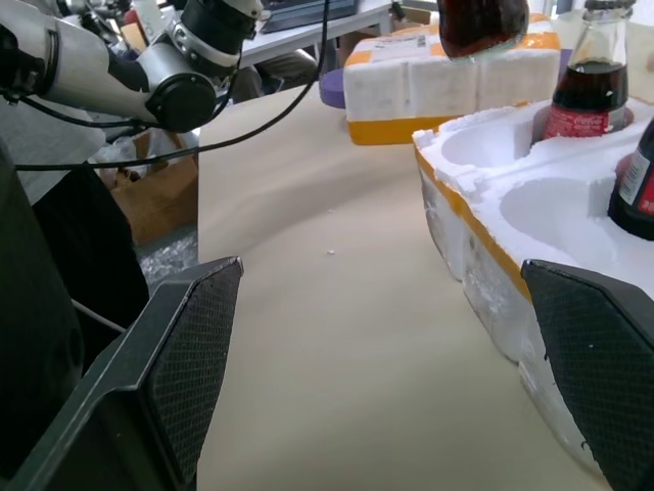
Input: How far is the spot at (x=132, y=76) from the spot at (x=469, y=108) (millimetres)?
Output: about 363 mm
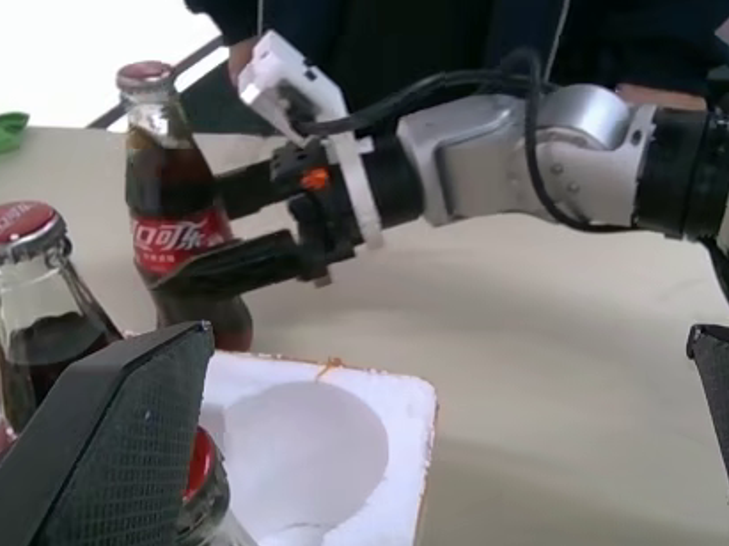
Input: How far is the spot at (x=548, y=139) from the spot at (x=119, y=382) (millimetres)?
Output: about 287 mm
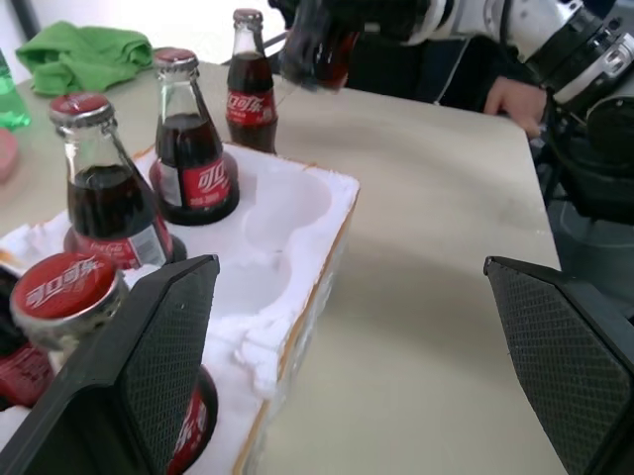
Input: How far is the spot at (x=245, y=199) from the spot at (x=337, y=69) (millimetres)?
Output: about 126 mm
